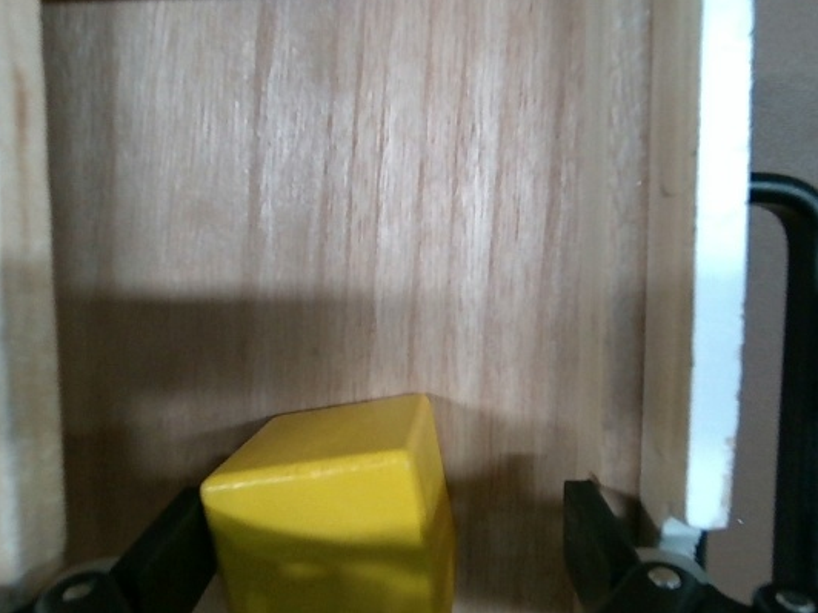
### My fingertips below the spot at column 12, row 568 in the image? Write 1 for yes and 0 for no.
0

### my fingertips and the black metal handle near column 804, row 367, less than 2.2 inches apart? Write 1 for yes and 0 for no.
0

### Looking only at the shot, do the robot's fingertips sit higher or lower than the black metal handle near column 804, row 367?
lower

